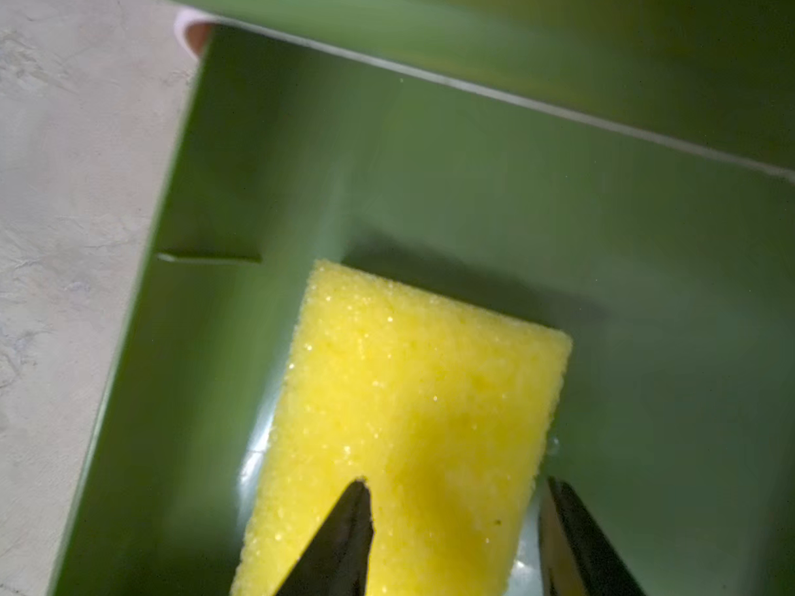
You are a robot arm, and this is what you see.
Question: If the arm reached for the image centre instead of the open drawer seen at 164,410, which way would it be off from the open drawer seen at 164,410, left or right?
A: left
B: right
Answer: B

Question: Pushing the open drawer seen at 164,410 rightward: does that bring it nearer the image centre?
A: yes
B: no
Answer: A

